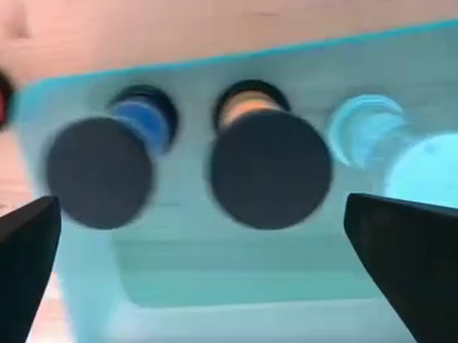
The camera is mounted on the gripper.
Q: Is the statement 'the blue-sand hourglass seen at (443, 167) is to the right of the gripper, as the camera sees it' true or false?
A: true
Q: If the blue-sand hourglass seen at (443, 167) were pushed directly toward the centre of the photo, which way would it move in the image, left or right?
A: left
